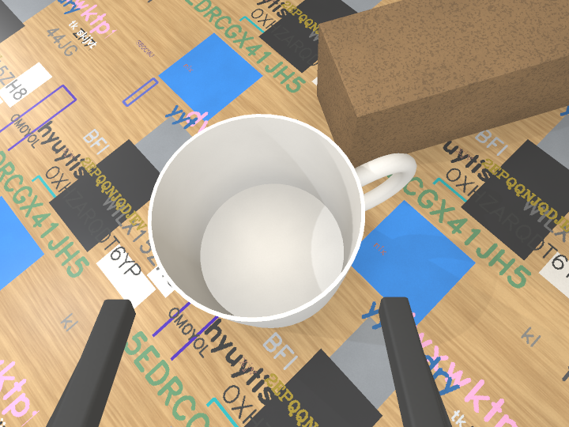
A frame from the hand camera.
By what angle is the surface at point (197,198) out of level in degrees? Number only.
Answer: 89
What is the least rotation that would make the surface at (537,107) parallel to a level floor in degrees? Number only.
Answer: 90
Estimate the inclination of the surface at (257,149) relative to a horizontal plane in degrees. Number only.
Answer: 90
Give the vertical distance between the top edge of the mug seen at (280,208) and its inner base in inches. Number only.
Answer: 3.2
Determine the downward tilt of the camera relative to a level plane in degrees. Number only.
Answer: 71
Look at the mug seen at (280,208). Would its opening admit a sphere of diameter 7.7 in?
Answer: nope
